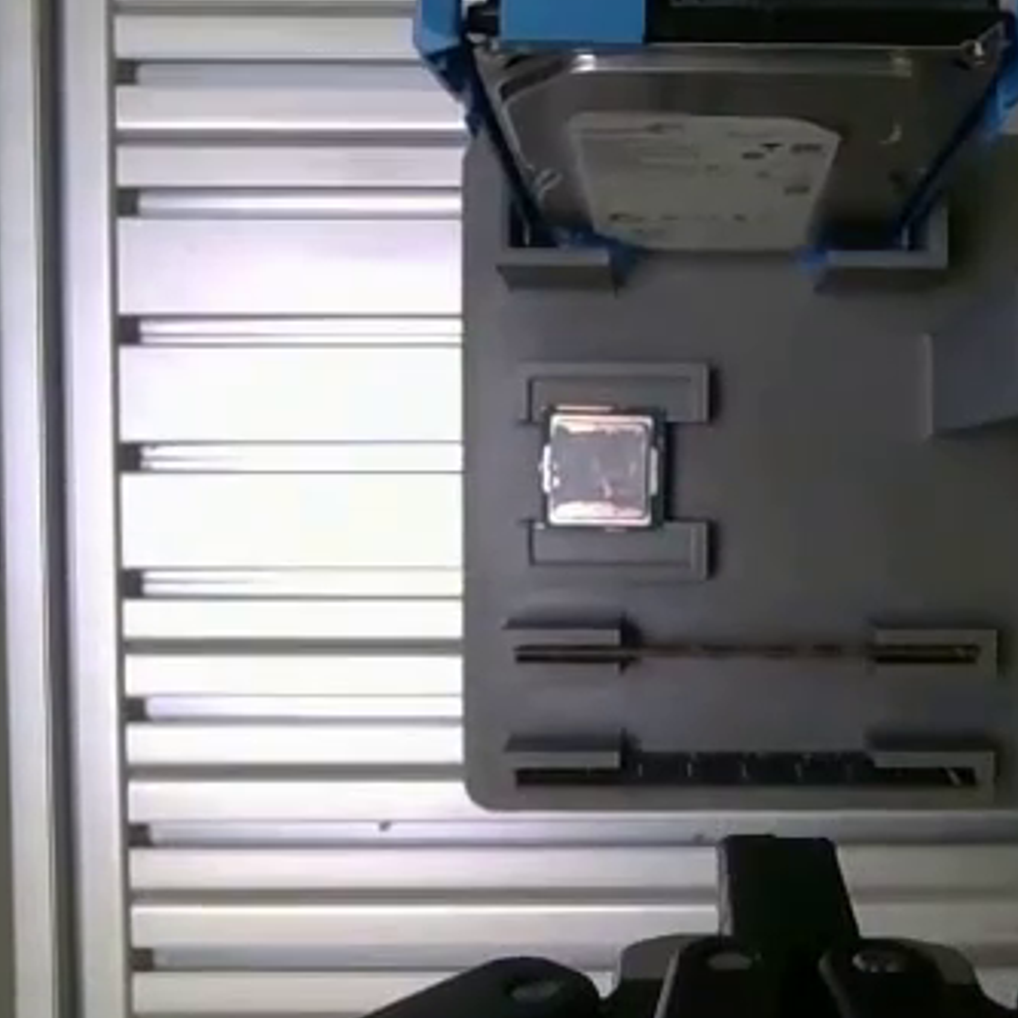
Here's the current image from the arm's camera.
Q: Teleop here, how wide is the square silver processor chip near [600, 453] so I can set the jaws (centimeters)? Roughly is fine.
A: Roughly 3cm.
